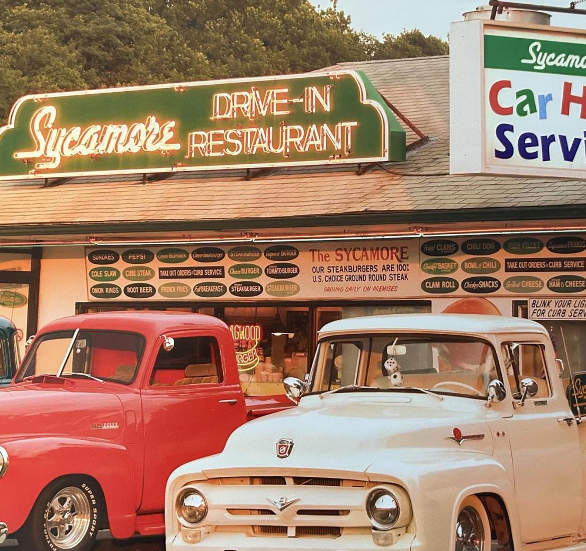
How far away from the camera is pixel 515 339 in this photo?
794cm

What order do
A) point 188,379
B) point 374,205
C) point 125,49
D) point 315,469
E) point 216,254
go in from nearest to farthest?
point 315,469
point 188,379
point 374,205
point 216,254
point 125,49

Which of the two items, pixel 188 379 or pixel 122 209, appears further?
pixel 122 209

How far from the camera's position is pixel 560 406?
8.17 metres

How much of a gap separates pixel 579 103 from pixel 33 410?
7036 millimetres

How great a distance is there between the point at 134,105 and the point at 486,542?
13067 millimetres

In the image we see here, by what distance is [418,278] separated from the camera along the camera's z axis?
53.8 feet

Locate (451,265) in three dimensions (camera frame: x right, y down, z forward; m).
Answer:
(2.34, -0.14, 16.18)

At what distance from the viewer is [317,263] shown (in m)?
17.1

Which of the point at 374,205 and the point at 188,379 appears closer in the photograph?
the point at 188,379

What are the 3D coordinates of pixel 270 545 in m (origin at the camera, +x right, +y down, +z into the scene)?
(-0.13, 1.57, 6.37)

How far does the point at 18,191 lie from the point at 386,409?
13.1 metres

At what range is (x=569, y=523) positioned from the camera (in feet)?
25.9

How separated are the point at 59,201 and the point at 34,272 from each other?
1849mm

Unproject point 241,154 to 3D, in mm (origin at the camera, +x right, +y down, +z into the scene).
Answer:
(-824, -1932, 17535)

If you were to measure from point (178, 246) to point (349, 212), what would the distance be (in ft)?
13.5

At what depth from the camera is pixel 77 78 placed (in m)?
46.8

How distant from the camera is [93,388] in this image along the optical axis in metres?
9.78

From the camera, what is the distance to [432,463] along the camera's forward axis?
6483 mm

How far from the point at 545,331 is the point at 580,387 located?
520 millimetres

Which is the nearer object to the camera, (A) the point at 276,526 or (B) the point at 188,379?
(A) the point at 276,526

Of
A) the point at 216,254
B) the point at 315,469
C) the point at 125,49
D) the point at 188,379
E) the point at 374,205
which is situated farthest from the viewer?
the point at 125,49

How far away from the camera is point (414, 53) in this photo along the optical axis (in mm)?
61927
